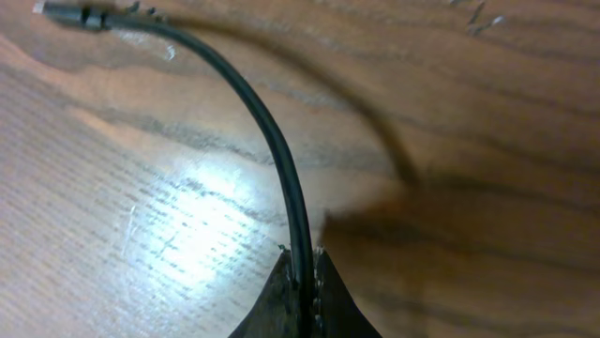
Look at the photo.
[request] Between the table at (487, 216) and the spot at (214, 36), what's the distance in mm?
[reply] 106 mm.
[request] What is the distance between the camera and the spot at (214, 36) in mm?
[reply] 106 mm.
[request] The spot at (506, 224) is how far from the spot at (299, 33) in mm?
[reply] 86 mm.
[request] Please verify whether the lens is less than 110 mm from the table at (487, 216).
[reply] Yes.
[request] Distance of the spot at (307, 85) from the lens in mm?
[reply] 100 mm.
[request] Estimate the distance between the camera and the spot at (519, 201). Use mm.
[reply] 87 mm.
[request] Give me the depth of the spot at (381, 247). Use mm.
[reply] 100 mm.
